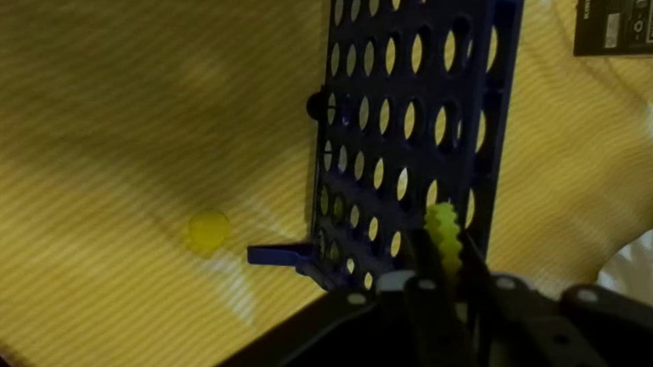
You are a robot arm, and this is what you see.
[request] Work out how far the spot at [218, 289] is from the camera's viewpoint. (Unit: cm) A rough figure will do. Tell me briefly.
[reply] The camera sees the spot at [218, 289] at a depth of 43 centimetres.
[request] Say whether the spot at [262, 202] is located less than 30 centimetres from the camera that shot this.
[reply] No
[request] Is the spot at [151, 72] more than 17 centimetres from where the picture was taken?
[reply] Yes
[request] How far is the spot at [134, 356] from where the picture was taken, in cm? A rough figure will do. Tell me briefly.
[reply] The distance between the lens and the spot at [134, 356] is 42 centimetres.
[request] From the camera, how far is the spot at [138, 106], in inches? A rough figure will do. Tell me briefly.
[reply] The camera sees the spot at [138, 106] at a depth of 15 inches.
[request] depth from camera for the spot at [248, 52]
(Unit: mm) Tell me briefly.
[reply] The z-distance from the camera to the spot at [248, 52] is 392 millimetres.
